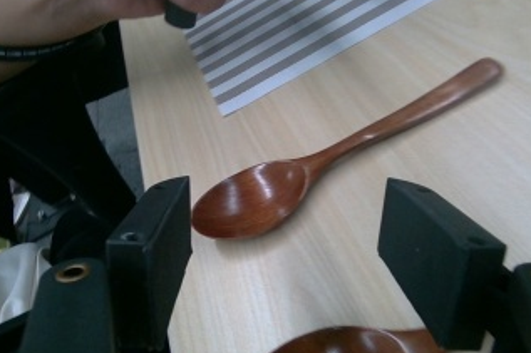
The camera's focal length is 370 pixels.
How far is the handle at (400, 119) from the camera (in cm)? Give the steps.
Actual span ≈ 11.3 cm
Opposite edges: (311, 170), (497, 65)
Span in pixels = √((497 - 311)² + (170 - 65)²) = 214 px
Distance from the camera = focal length × actual span / span in pixels = 370 × 11.3 / 214 = 19.5 cm
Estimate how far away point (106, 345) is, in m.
0.05
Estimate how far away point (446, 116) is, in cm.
19.3
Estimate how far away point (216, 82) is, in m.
0.29
